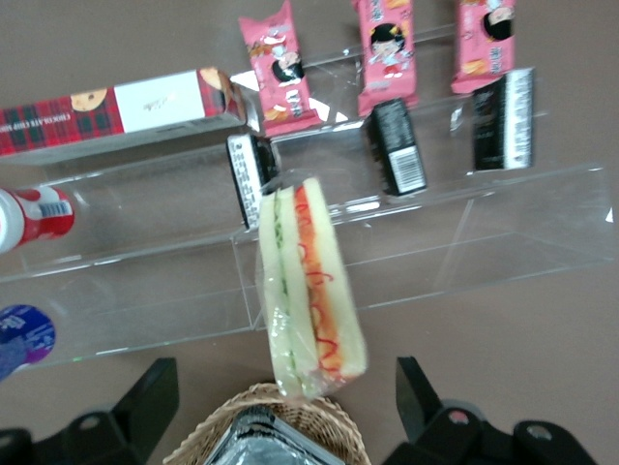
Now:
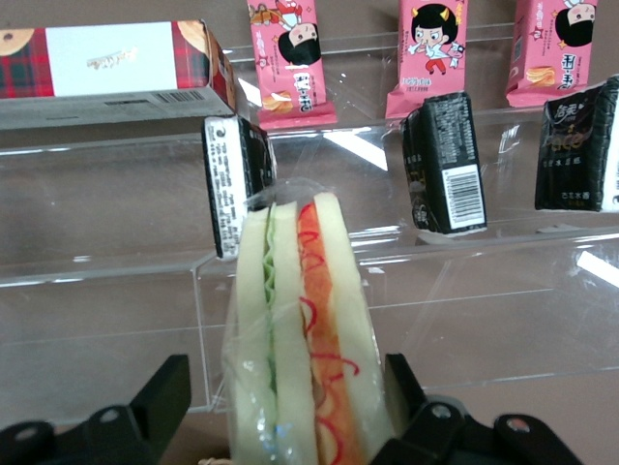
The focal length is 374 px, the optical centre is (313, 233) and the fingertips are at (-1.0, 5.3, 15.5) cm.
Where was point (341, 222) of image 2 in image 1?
[321, 196]
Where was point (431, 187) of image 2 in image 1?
[386, 165]
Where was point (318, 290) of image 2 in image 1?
[307, 237]
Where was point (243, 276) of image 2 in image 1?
[263, 237]
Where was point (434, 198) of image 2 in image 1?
[388, 172]
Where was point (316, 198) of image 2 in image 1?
[304, 182]
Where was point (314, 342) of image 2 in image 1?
[307, 267]
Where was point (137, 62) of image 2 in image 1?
[176, 101]
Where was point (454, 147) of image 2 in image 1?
[396, 137]
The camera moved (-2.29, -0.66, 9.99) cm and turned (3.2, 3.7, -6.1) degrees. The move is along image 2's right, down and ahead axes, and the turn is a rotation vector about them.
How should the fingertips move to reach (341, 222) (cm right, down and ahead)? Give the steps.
Match in image 1: (321, 196)
Lens distortion: small
Without the rotation = (321, 196) rotated by (-3.2, -3.7, 6.1) degrees = (300, 217)
Parallax in x = 300 − 341 = -41 px
Pixels from centre = 300 − 313 = -13 px
Depth = (focal length × move right − pixels from centre × move ahead) ÷ parallax = (374 × (-2.29) − (-13) × 9.99) ÷ (-41) = (-856.46 − (-129.87)) ÷ (-41) = -726.59 ÷ (-41) = 17.7 cm
Right of the camera = (x − centre x) × depth ÷ focal length = (341 − 313) × 17.7 ÷ 374 = 1.3 cm
Down from the camera = (y − centre y) × depth ÷ focal length = (222 − 233) × 17.7 ÷ 374 = -0.5 cm
From the fingertips = (right, down, depth) − fingertips = (1.3, -0.5, 17.7) − (-1.0, 5.3, 15.5) = (2.3, -5.8, 2.2) cm
Would the fingertips close on that exact spot? no
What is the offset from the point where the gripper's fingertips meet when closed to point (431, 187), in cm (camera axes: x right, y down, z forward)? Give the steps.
Match in image 1: (386, 165)
Lens distortion: small
Without the rotation = (386, 165) rotated by (-3.2, -3.7, 6.1) degrees = (366, 194)
Parallax in x = 366 − 431 = -65 px
Pixels from centre = 366 − 313 = 53 px
Depth = (focal length × move right − pixels from centre × move ahead) ÷ parallax = (374 × (-2.29) − 53 × 9.99) ÷ (-65) = (-856.46 − 529.47) ÷ (-65) = -1385.93 ÷ (-65) = 21.3 cm
Right of the camera = (x − centre x) × depth ÷ focal length = (431 − 313) × 21.3 ÷ 374 = 6.7 cm
Down from the camera = (y − centre y) × depth ÷ focal length = (187 − 233) × 21.3 ÷ 374 = -2.6 cm
From the fingertips = (right, down, depth) − fingertips = (6.7, -2.6, 21.3) − (-1.0, 5.3, 15.5) = (7.7, -7.9, 5.8) cm
Would the fingertips close on that exact spot? no
